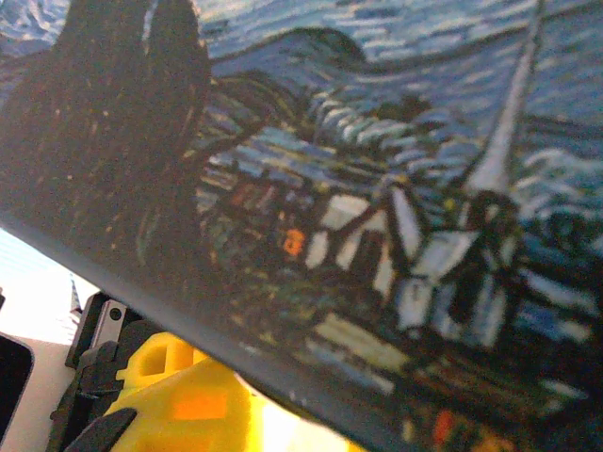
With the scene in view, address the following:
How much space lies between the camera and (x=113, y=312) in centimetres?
16.8

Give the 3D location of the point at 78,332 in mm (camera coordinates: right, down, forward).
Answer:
(-95, 46, 159)

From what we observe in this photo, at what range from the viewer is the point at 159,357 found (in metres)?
0.13

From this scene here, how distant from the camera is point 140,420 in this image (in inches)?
2.37

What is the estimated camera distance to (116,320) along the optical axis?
0.546 ft

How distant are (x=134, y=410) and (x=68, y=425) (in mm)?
89

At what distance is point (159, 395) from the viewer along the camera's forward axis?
0.07m

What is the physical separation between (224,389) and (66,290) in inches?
26.74

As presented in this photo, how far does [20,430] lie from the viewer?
128 mm

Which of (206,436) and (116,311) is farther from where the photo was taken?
(116,311)

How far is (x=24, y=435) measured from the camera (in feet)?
0.42

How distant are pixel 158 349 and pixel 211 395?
7.7 cm

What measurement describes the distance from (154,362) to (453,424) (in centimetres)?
10.9

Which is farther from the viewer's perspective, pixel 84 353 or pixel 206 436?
pixel 84 353

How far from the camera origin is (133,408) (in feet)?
0.21

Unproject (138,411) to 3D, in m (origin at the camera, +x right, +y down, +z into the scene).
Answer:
(-0.027, 0.032, 0.063)
